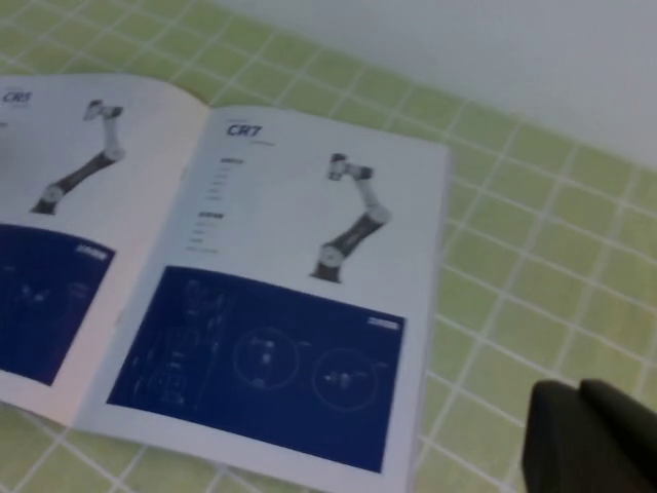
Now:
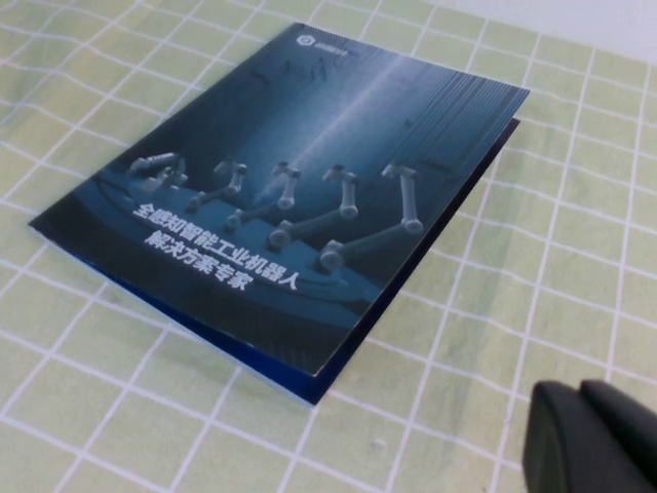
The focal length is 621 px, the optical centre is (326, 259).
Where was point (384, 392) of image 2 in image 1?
out of view
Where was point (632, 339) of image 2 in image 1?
out of view
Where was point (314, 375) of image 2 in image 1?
out of view
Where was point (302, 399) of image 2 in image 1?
out of view
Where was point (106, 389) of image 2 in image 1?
out of view
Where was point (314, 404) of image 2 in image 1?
out of view
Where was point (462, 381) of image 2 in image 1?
out of view
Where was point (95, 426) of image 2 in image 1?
out of view
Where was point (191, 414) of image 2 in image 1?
out of view
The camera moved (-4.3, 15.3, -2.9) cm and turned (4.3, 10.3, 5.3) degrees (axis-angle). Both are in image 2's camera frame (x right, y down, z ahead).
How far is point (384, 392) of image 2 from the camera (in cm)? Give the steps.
In image 1: out of view, so can't triangulate
Depth by eye ≈ 34.7 cm
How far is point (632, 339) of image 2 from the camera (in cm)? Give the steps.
In image 1: out of view, so can't triangulate
Depth by eye ≈ 38.1 cm
